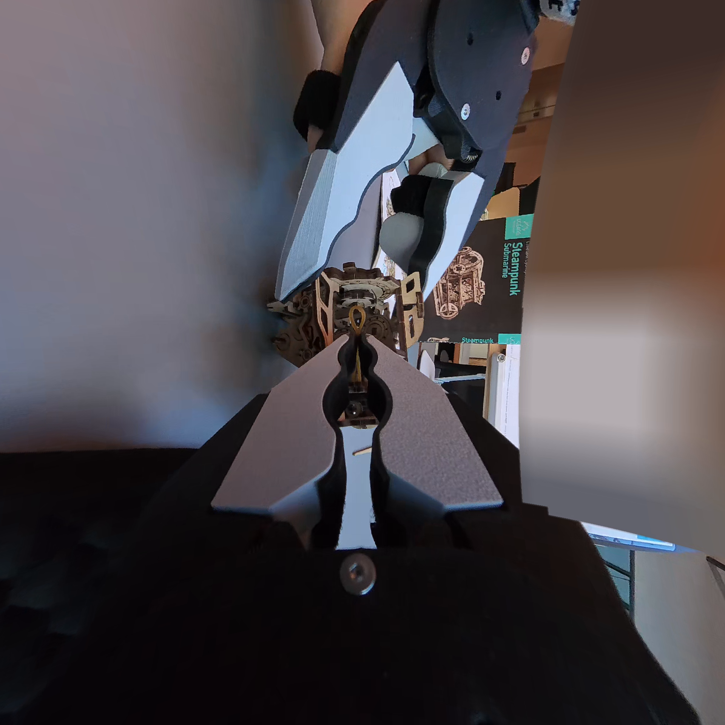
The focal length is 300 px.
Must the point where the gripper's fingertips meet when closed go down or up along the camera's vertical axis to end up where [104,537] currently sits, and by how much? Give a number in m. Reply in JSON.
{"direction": "down", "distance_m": 0.066}

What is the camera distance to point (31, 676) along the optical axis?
0.079 meters

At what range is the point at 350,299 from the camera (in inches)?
6.30

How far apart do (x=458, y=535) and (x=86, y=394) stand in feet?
0.396

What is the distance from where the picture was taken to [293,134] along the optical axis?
0.191m

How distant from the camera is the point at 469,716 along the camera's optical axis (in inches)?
1.47

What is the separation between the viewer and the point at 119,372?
0.110 metres

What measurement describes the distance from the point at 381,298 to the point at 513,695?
15.1 centimetres

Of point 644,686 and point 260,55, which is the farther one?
point 260,55

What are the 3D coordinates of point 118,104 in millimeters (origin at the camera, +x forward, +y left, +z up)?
(104, 84, 89)

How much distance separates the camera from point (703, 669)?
2690 mm

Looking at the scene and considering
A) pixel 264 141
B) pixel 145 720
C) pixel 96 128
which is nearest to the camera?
pixel 145 720

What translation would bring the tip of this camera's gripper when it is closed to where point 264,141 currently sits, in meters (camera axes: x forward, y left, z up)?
(0.016, 0.053, 0.110)

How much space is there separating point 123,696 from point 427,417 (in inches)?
2.91

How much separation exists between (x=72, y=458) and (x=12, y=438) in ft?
0.049

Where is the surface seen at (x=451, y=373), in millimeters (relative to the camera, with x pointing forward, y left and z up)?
(1510, -441, -55)

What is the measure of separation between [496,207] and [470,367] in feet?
4.619

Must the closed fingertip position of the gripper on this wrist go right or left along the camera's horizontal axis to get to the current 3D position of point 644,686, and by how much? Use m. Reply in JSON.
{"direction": "right", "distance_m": 0.040}

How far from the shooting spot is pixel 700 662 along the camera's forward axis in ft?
8.885

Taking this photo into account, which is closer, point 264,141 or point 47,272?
point 47,272

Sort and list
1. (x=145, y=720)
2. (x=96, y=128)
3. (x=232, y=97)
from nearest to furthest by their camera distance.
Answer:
1. (x=145, y=720)
2. (x=96, y=128)
3. (x=232, y=97)

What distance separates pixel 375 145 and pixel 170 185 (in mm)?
85

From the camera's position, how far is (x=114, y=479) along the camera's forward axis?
9.5cm

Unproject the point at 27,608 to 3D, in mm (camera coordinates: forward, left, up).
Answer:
(77, 85, -62)

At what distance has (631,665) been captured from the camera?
4.4cm

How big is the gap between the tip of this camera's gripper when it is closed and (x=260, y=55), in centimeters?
16.0

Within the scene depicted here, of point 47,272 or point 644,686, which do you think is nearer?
point 644,686
